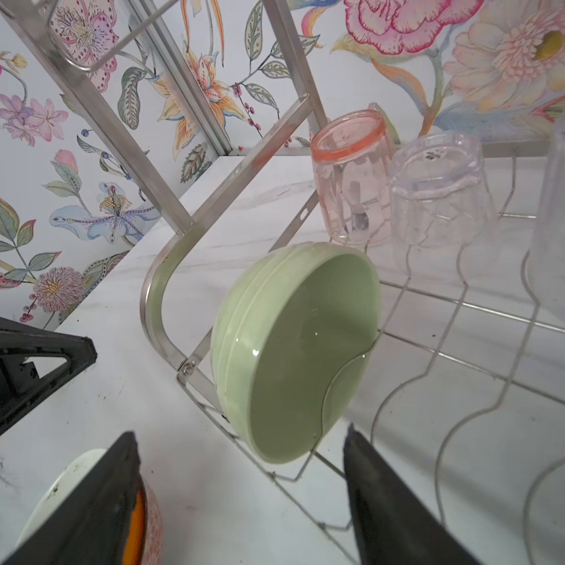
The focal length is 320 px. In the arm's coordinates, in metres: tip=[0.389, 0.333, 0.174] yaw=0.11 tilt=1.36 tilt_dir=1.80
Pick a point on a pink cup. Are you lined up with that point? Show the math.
Pink cup: pixel (349, 180)
Going straight down, the gripper lands at: (364, 551)
Error right in the picture: about 0.074 m, after correcting for the viewing angle (in raw pixels, the point is left of the landing spot)
Error up in the picture: about 0.195 m
Picture right, in the arm's axes = (cos(yaw), sin(yaw)) = (cos(0.11), sin(0.11)) = (0.994, 0.110)
Picture up, in the arm's axes = (-sin(yaw), cos(yaw)) = (-0.110, 0.994)
Move = error right * picture right + error up * picture up = 0.074 * (0.994, 0.110) + 0.195 * (-0.110, 0.994) = (0.052, 0.202) m
Goal = tip + move = (0.389, 0.333) + (0.052, 0.202) = (0.441, 0.535) m
Length of the move = sqrt(0.052^2 + 0.202^2) = 0.209 m
Lined up (within 0.02 m)? 0.209 >= 0.02, so no
